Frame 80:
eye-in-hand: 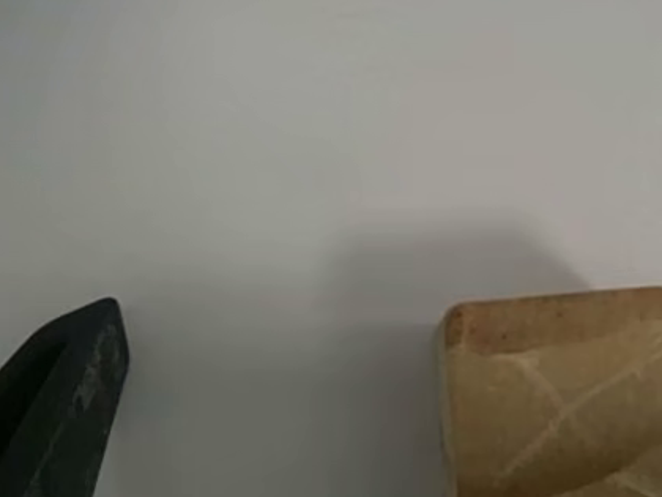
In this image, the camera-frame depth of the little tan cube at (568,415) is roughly 4.2 inches.
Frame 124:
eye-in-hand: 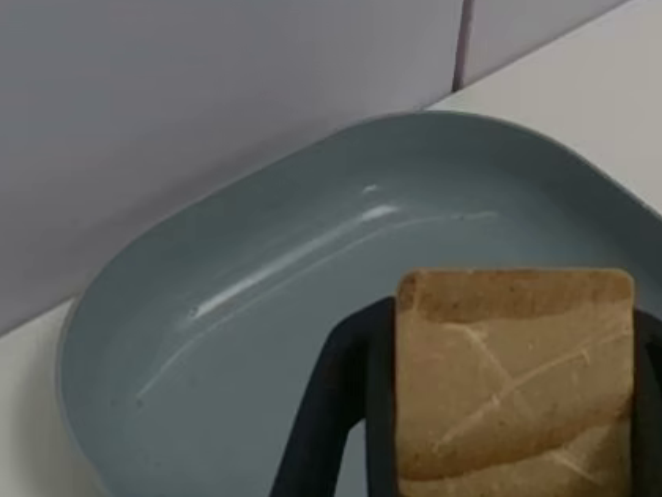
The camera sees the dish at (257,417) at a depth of 8.6 inches.
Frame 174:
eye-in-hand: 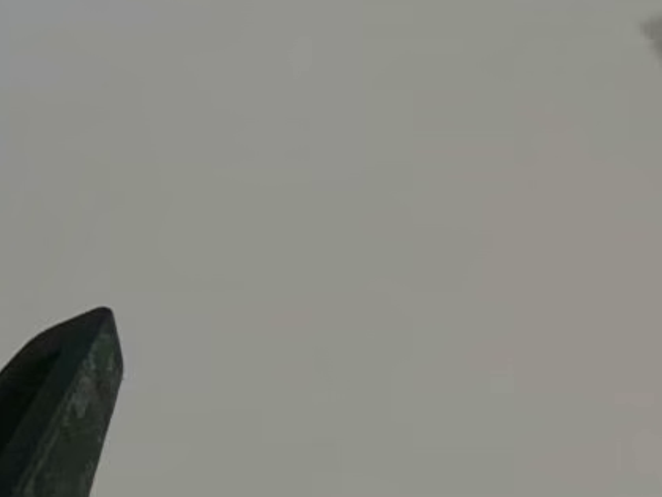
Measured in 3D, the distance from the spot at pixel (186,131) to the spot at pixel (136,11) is 3.4 inches.
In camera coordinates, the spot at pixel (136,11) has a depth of 19.5 inches.
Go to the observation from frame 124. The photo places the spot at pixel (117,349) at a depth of 8.7 inches.
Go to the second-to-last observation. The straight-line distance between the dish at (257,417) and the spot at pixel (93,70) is 3.2 inches.
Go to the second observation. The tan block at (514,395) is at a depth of 4.2 inches.
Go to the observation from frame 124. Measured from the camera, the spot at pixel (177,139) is 9.7 inches away.
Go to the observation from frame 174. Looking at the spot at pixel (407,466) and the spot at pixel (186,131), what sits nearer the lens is the spot at pixel (407,466).
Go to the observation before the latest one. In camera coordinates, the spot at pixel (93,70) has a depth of 8.8 inches.
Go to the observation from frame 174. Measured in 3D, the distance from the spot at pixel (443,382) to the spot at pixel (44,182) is 7.5 inches.
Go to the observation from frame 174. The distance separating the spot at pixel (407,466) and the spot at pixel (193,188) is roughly 6.0 inches.
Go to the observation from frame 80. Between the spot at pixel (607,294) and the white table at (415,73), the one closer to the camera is the spot at pixel (607,294).
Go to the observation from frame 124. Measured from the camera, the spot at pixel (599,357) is 4.2 inches away.
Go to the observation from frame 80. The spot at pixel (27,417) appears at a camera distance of 4.0 inches.
